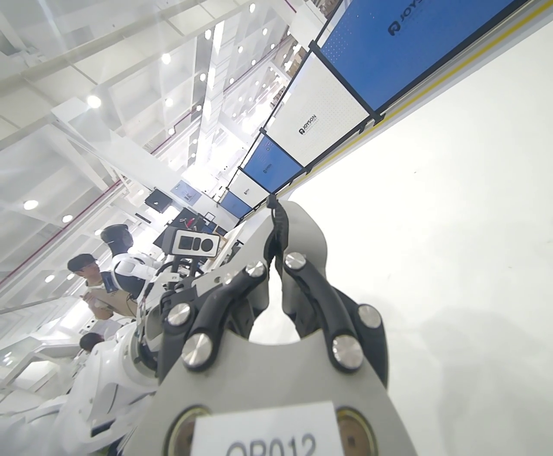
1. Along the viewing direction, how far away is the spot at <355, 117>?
From the lens, the spot at <355, 117> is about 2.372 m away.
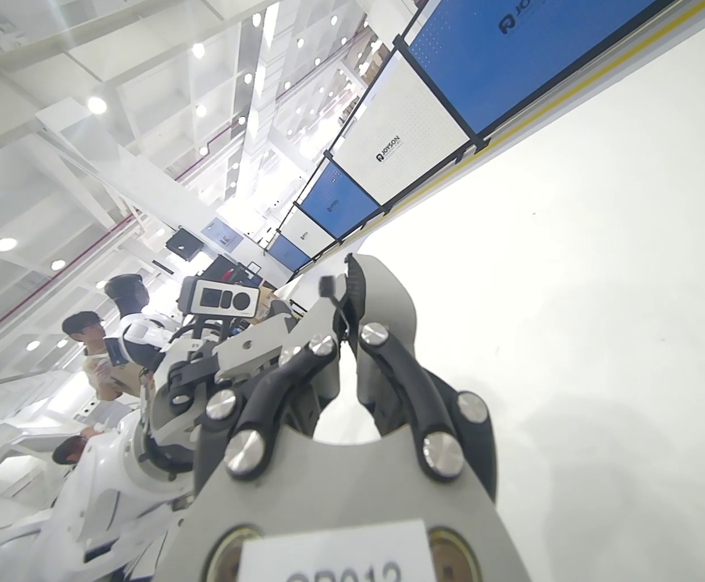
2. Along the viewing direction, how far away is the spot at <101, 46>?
From the lens, the spot at <101, 46> is about 3.809 m away.
